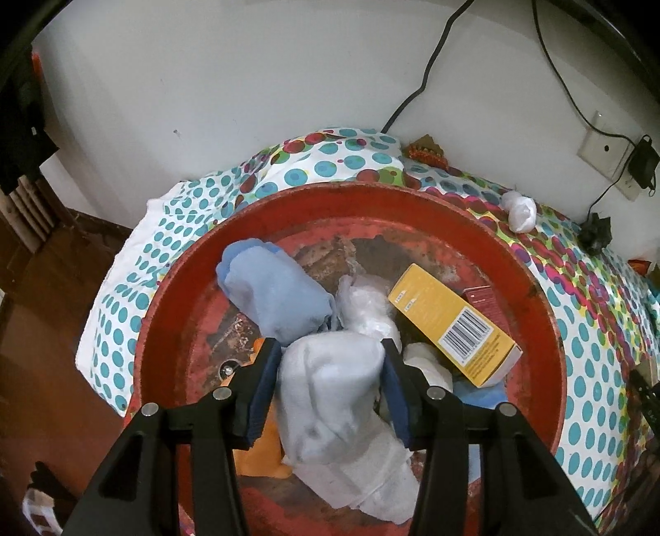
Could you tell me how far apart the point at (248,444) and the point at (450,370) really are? The direct distance between the point at (248,444) and the point at (450,370) works out to 5.0 inches.
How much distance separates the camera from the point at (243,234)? Measured from the camera, the point at (243,234) is 8.4 inches away.
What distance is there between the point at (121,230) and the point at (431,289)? Going straight from the point at (121,230) to the point at (431,289) covers 56.8 inches.
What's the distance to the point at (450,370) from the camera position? Along the camera's viewing axis, the point at (450,370) is 5.5 inches out.
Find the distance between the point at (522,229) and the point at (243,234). The distance separating the point at (522,229) and the point at (243,234) is roughly 12.1 inches.
